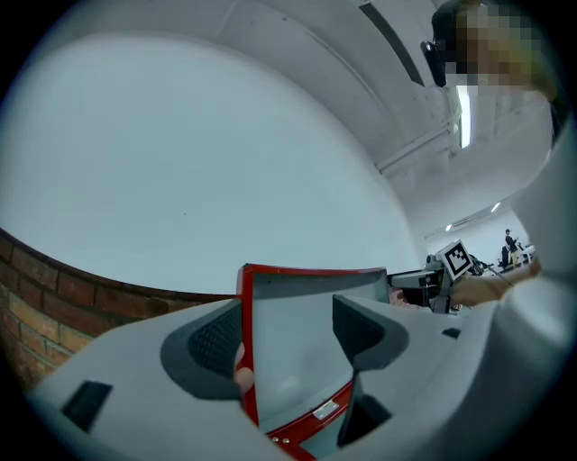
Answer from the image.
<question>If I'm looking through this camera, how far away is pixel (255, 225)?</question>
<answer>24.0 cm</answer>
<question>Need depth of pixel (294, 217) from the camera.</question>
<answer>30.5 cm</answer>
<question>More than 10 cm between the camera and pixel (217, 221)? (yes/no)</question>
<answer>yes</answer>
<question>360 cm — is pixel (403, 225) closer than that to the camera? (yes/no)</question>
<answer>yes</answer>
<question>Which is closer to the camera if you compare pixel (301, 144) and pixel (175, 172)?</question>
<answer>pixel (175, 172)</answer>
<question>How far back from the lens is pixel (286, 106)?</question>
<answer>54.5 cm</answer>
